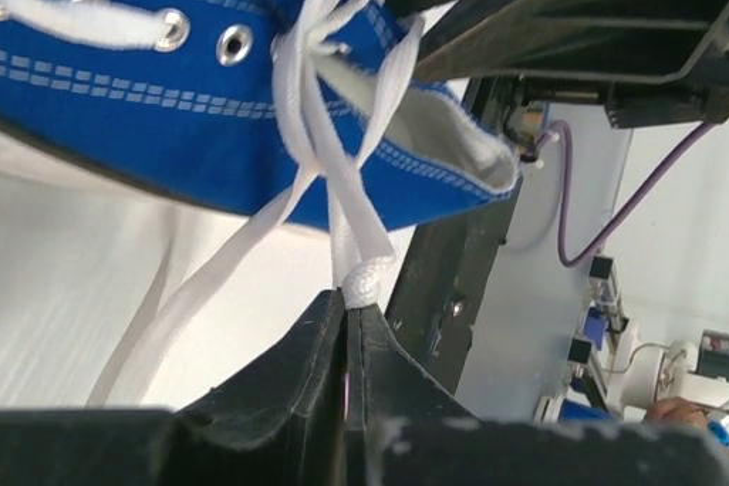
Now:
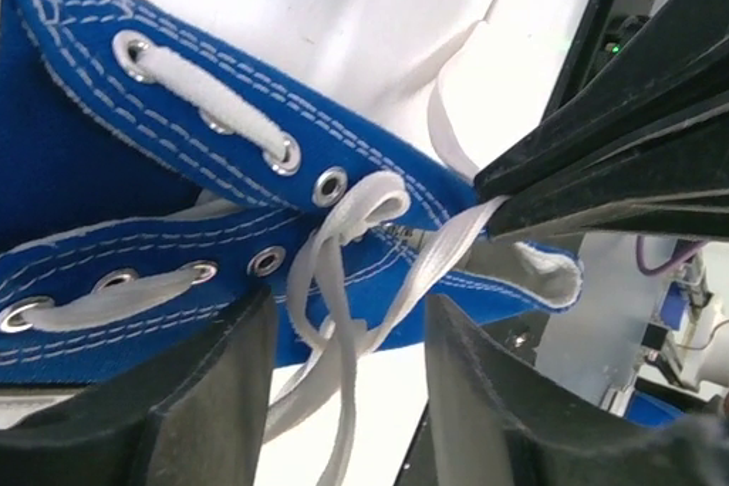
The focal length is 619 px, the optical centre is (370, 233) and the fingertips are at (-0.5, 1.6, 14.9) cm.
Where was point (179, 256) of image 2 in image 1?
out of view
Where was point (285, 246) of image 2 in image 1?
[253, 29]
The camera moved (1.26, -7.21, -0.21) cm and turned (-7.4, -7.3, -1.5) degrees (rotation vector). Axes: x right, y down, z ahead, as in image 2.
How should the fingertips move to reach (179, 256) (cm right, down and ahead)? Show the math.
In image 1: out of view, so can't triangulate
Estimated depth ≈ 13.0 cm
Right of the camera = (x - centre x) · depth / focal length = (179 - 370) · 13.0 / 619 = -4.0 cm
Down from the camera = (y - centre y) · depth / focal length = (256 - 233) · 13.0 / 619 = 0.5 cm
Offset = (right, down, depth) - fingertips = (-4.0, 0.5, 13.0) - (-0.5, 1.6, 14.9) = (-3.5, -1.1, -1.9) cm
Between the fingers? no
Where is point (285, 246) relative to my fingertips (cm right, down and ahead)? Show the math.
In image 1: (253, 29)
Lens distortion: small
With the camera's turn undone = (253, 29) rotated by (7.4, 7.3, 1.5) degrees = (336, -62)
Parallax in y = -62 - 246 = -308 px
Pixels from centre = -62 - 233 = -295 px
Depth = (focal length · move down - pixels from centre · move ahead) / parallax = (619 · (-7.21) - (-295) · (-0.21)) / (-308) = (-4462.99 - 61.95) / (-308) = -4524.94 / (-308) = 14.7 cm
Right of the camera = (x - centre x) · depth / focal length = (285 - 370) · 14.7 / 619 = -2.0 cm
Down from the camera = (y - centre y) · depth / focal length = (246 - 233) · 14.7 / 619 = 0.3 cm
Offset = (right, down, depth) - fingertips = (-2.0, 0.3, 14.7) - (-0.5, 1.6, 14.9) = (-1.5, -1.3, -0.2) cm
Between the fingers? maybe
